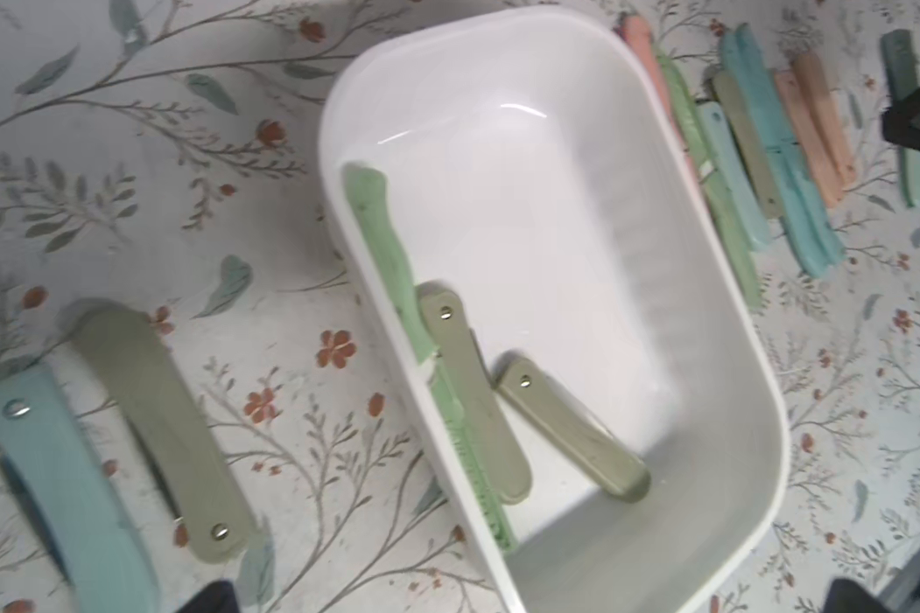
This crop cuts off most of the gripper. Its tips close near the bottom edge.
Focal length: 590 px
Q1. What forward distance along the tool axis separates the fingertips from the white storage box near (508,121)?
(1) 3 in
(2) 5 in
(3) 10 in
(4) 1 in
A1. 3

